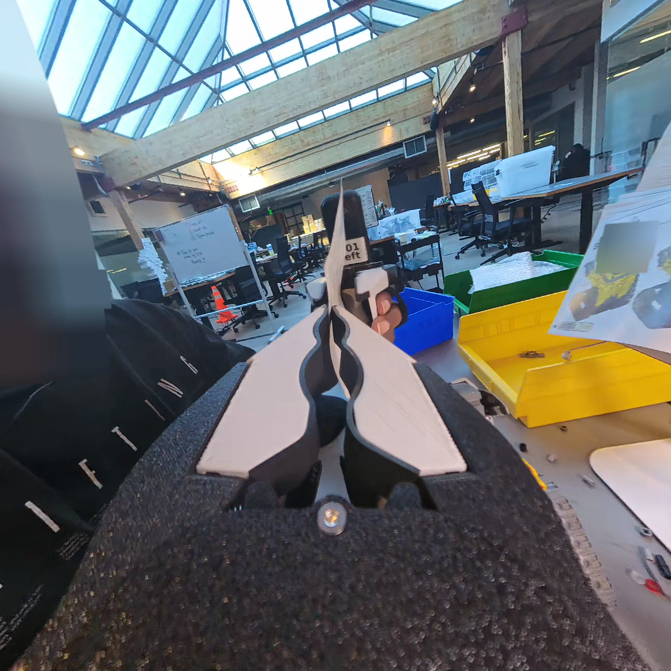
Point (160, 377) sits 14.9in from the camera.
Comparing point (643, 148) and point (109, 72), the smaller distance from the camera belongs to point (643, 148).
Measured from the camera, the closer of point (635, 339) and point (294, 77) is point (635, 339).
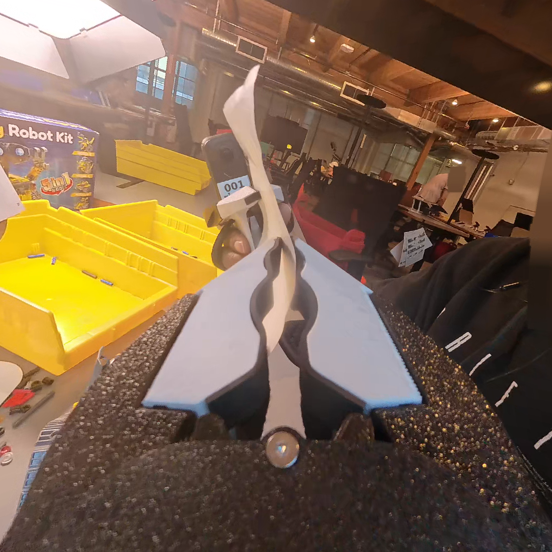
Point (10, 114) sits 19.6in from the camera.
Comparing point (118, 161) and point (223, 1), the smaller distance from the camera belongs to point (118, 161).
Measured from the camera, the closer of point (422, 440) and point (267, 280) is point (422, 440).
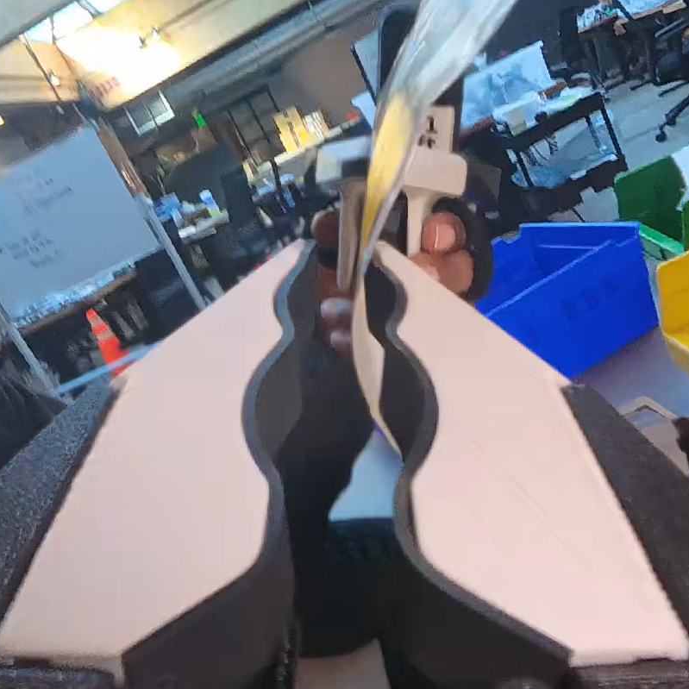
Point (315, 654) sits 18.5in from the camera.
Comparing point (109, 508) and point (276, 314), the smaller distance from the camera belongs to point (109, 508).
Measured from the camera, the closer of point (442, 416) and point (51, 169) is point (442, 416).
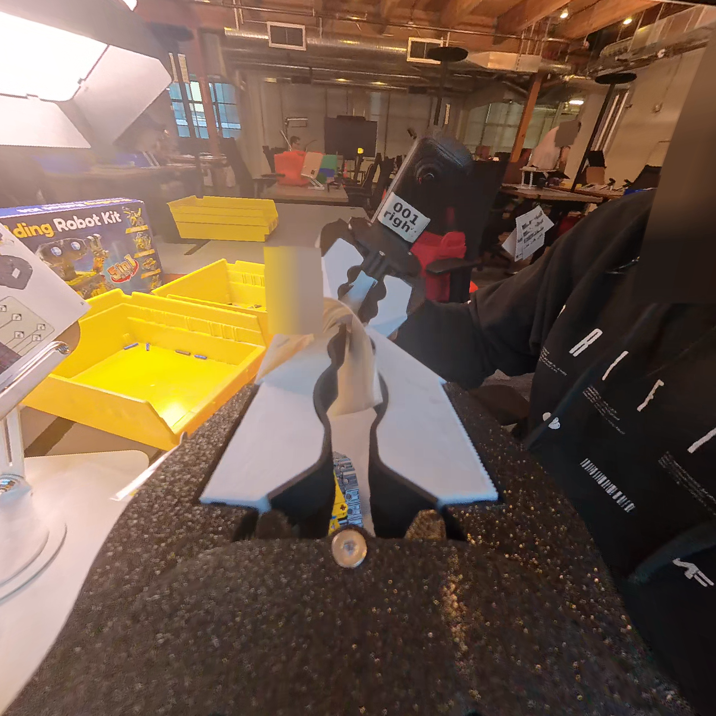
Point (101, 59) sits 17.6in from the camera.
Comparing point (646, 554) and point (551, 10), the smaller distance from the camera belongs to point (646, 554).
Measured from the camera, the closer of point (128, 424) and point (68, 594) is point (68, 594).
